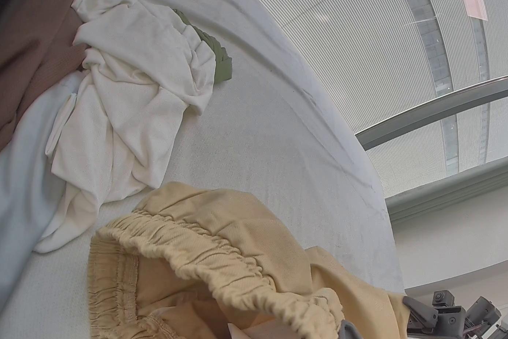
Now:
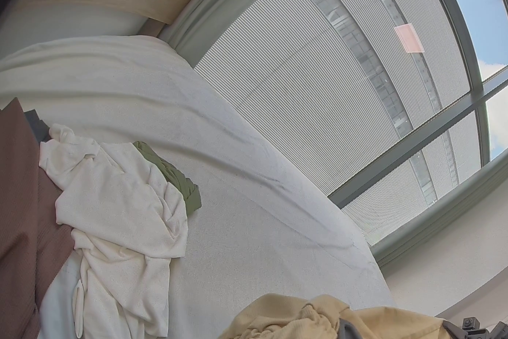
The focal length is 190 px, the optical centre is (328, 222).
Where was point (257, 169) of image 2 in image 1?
[291, 77]
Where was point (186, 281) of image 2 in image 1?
[198, 140]
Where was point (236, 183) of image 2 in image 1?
[269, 78]
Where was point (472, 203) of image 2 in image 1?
[495, 185]
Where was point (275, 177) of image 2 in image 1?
[307, 92]
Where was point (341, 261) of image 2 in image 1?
[357, 195]
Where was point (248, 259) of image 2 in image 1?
[270, 148]
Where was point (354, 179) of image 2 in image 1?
[385, 124]
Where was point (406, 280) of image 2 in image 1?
[409, 242]
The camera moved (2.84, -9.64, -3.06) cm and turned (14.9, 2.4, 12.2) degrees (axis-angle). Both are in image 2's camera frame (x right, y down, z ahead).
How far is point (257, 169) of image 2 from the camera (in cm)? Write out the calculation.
Match in image 1: (291, 77)
Lens distortion: too large to triangulate
Depth by eye: about 64.4 cm
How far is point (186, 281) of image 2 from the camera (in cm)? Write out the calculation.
Match in image 1: (198, 140)
Lens distortion: too large to triangulate
Depth by eye: about 22.6 cm
